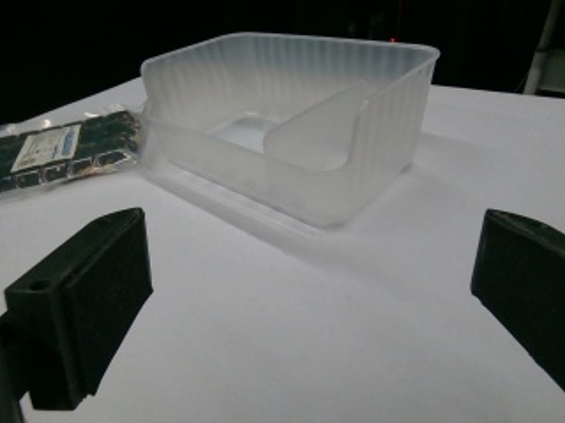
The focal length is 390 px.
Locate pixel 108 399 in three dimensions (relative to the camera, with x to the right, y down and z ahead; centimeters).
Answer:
(-8.7, 9.4, 19.0)

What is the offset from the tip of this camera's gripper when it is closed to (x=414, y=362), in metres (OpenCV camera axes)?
(0.058, 0.068, 0.078)

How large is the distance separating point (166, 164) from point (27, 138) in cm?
20.8

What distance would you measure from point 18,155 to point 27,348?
1.432ft

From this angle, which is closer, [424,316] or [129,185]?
[424,316]

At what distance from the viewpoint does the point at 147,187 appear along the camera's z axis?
13.70 inches

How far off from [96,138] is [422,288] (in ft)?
1.207

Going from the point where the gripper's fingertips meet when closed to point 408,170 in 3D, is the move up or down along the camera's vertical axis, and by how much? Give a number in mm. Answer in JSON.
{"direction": "up", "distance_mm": 42}

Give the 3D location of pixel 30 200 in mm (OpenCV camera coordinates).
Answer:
(-235, -11, 352)

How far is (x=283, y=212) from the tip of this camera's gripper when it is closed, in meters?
0.178

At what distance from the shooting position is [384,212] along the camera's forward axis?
0.287 m

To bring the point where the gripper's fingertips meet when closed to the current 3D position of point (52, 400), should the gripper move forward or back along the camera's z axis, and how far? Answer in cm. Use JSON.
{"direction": "back", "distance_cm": 4.7}

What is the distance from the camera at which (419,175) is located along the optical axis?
0.320 m

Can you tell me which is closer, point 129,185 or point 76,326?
point 76,326

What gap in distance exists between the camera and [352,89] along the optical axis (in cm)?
32.5

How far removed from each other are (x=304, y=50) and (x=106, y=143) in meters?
0.226

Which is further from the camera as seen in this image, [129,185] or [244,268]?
[129,185]

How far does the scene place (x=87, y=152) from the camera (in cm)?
39.1

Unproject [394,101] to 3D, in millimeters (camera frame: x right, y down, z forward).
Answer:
(73, -72, 251)

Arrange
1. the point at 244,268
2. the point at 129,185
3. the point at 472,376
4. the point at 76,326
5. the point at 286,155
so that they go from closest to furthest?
the point at 76,326 < the point at 472,376 < the point at 244,268 < the point at 286,155 < the point at 129,185

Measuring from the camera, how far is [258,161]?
281 mm

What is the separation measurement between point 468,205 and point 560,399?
144mm

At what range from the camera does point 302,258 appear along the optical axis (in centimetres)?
25.6

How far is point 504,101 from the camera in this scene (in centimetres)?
42.4

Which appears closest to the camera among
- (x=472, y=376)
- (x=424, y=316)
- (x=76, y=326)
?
(x=76, y=326)

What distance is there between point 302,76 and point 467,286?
0.253 meters

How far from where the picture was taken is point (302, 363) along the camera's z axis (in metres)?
0.195
